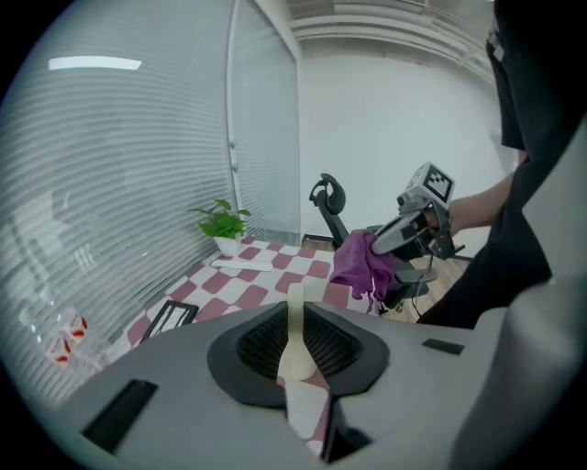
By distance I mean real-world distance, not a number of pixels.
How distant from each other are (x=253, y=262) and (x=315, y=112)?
5.185ft

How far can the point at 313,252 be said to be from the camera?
52.9 cm

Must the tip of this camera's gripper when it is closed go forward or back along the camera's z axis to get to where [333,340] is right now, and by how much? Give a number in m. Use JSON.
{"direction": "back", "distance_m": 0.039}

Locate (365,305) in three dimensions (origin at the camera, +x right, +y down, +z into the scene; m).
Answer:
(0.181, 0.183, 0.309)

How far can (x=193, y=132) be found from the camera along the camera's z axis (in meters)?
0.370

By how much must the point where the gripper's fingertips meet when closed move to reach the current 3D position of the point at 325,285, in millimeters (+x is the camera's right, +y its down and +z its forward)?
(80, 94, 270)

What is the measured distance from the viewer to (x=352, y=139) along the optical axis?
47.16 inches

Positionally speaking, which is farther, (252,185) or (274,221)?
(274,221)

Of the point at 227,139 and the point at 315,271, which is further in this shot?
the point at 227,139

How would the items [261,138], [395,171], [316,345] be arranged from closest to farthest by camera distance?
[316,345] < [261,138] < [395,171]

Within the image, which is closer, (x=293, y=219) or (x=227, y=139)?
(x=227, y=139)

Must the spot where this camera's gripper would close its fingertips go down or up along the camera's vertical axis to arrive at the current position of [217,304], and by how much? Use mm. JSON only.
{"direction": "down", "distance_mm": 134}

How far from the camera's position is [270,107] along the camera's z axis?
29.43 inches

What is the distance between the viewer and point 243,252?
0.535 metres

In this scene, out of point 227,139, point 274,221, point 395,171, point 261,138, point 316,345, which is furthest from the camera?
point 395,171

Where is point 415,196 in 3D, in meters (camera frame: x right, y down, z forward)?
(0.213, -0.065, 0.195)

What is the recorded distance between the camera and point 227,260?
489 mm

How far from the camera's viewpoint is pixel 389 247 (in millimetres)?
199

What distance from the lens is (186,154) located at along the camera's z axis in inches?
14.68

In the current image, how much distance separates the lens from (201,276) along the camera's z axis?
0.405m

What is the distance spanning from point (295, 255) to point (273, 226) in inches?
23.33

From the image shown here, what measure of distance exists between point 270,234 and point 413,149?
1.670 m

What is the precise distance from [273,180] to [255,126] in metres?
0.385

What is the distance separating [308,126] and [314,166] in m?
0.443

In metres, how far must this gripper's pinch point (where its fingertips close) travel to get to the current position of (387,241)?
0.173

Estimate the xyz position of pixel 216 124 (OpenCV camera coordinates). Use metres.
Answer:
(-0.327, -0.461, 0.446)

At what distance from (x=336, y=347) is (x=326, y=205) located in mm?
640
